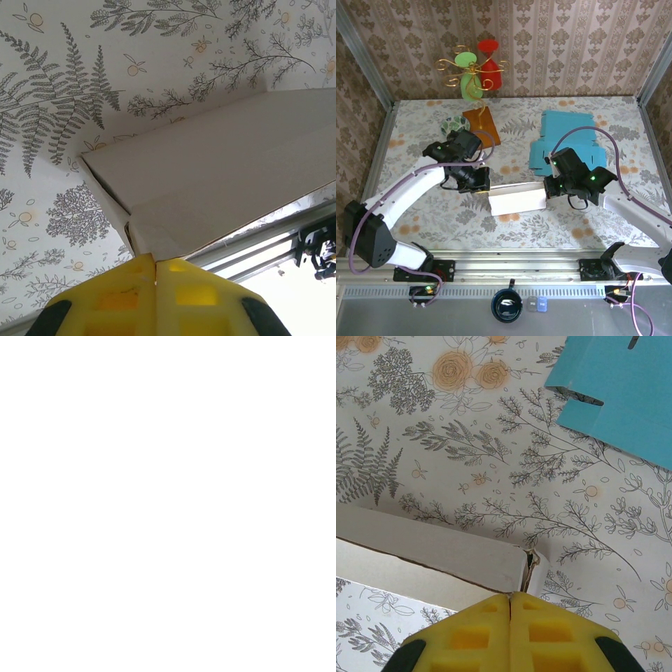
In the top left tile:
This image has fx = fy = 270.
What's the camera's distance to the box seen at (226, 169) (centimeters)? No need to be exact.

14 centimeters

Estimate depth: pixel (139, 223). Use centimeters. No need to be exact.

11 centimeters

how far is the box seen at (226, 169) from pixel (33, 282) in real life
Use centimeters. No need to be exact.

21 centimeters

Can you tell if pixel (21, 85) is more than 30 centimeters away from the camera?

No

